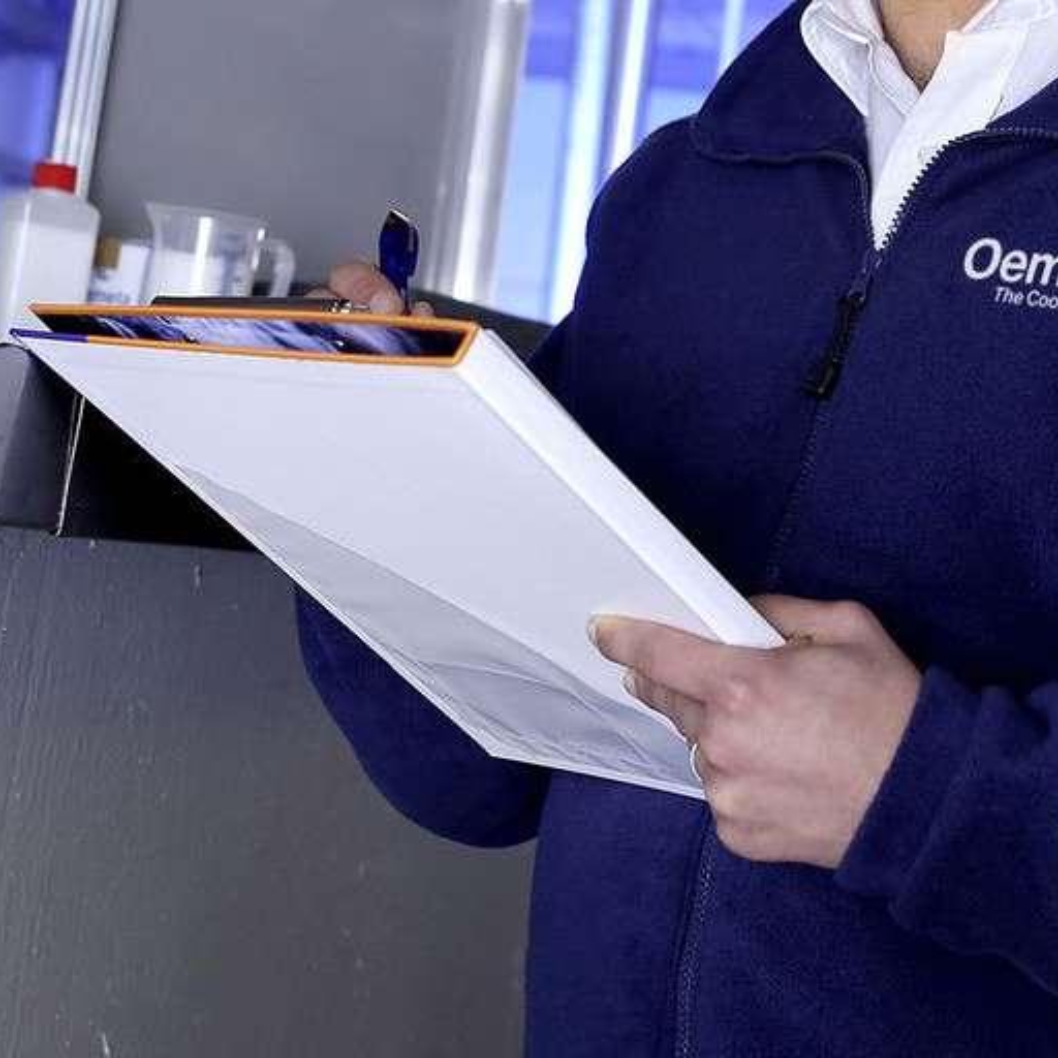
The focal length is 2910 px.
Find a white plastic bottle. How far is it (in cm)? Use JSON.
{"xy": [40, 251], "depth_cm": 221.2}
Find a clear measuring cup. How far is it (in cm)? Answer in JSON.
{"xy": [211, 255], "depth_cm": 231.4}
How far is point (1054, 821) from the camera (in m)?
1.52
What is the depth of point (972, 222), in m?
1.73
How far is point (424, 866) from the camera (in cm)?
284.3
